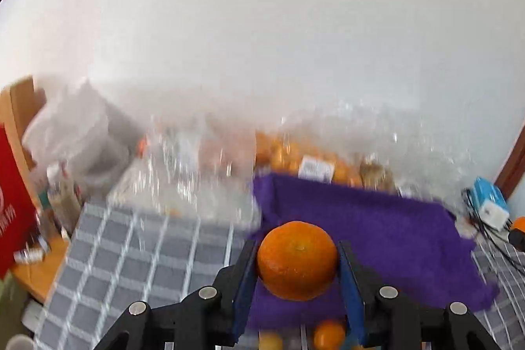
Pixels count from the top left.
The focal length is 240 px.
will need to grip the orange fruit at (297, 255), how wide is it ~3.6 centimeters
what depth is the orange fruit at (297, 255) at ~10.0 centimeters
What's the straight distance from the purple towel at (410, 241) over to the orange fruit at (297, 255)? ~31.7 centimeters
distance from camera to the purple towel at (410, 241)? ~35.2 centimeters
